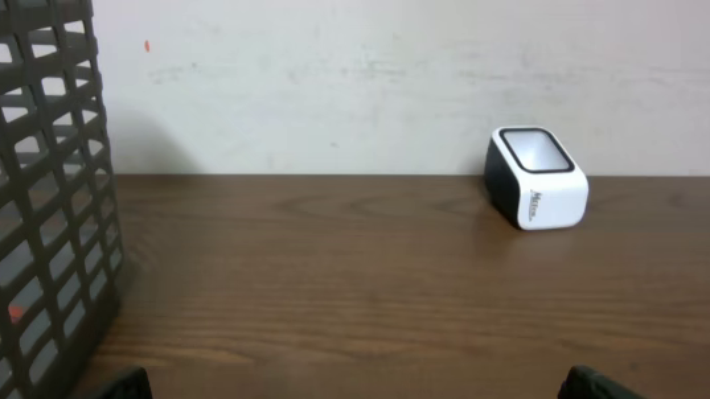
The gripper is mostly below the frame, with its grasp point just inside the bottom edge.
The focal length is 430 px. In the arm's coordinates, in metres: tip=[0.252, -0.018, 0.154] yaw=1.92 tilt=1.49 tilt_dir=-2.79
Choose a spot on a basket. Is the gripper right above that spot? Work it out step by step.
Basket: pixel (25, 251)
Spot straight below the gripper: below the picture
Error right in the picture ≈ -0.174 m
Error up in the picture ≈ 0.127 m
Picture right, in the arm's axes = (cos(yaw), sin(yaw)) = (cos(1.92), sin(1.92)) = (-0.342, 0.940)
Picture up, in the arm's axes = (-sin(yaw), cos(yaw)) = (-0.940, -0.342)
Move = error right × picture right + error up × picture up = -0.174 × (-0.342, 0.940) + 0.127 × (-0.940, -0.342) = (-0.060, -0.207) m
Target = tip + move = (0.252, -0.018) + (-0.060, -0.207) = (0.192, -0.225) m
Length of the move = √((-0.060)² + (-0.207)²) = 0.216 m
Lined up (within 0.02 m)? 0.216 ≥ 0.02, so no
